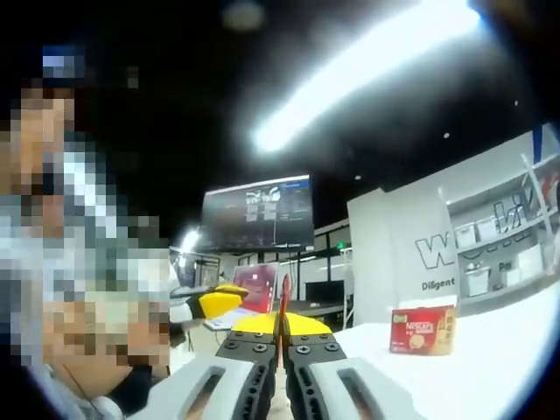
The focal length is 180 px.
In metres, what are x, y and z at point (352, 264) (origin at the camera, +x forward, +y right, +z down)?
(2.859, 1.166, 0.626)

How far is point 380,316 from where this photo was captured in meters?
2.21

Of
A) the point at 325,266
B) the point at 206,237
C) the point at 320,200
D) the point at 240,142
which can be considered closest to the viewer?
the point at 206,237

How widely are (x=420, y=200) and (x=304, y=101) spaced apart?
7.514 ft

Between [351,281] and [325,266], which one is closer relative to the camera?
[351,281]

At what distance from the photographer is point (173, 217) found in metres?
3.93

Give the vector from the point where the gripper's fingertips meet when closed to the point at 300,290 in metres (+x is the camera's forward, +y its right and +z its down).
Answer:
(4.457, 0.485, 1.582)

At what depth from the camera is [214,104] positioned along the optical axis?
1.61 m

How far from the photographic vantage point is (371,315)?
7.610ft

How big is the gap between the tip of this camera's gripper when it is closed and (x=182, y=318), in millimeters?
149

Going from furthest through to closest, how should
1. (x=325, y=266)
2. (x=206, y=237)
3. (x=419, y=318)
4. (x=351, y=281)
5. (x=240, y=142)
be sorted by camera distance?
(x=325, y=266) → (x=351, y=281) → (x=240, y=142) → (x=206, y=237) → (x=419, y=318)

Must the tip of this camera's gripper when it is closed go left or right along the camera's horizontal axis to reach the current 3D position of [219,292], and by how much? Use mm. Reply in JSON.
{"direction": "left", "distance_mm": 85}

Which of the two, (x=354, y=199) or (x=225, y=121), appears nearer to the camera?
(x=225, y=121)

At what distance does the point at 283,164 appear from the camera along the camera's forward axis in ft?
8.23

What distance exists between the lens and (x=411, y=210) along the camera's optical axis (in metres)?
2.38

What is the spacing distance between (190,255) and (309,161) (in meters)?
4.62

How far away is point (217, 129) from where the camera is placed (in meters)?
1.93

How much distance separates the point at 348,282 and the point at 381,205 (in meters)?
1.32

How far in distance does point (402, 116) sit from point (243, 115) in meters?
1.86

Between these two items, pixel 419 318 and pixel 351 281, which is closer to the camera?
pixel 419 318

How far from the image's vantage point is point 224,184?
2.94m

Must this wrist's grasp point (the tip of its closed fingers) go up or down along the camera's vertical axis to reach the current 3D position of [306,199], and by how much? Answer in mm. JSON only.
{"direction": "up", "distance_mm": 176}

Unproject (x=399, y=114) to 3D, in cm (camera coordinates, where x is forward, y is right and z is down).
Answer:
(153.1, 137.2, -130.9)

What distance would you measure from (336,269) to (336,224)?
101.8 cm

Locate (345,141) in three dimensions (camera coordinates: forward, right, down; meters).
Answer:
(2.062, 0.804, -1.075)

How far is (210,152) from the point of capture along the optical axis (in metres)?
2.29

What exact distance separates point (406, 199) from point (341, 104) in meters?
1.85
